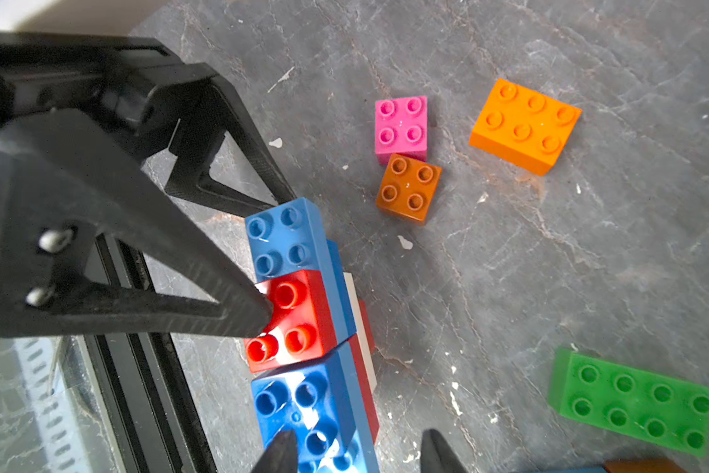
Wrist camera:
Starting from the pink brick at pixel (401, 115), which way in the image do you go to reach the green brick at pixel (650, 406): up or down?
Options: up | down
down
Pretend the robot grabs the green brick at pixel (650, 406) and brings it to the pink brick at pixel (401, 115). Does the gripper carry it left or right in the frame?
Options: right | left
left
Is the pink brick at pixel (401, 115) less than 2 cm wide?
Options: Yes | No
No
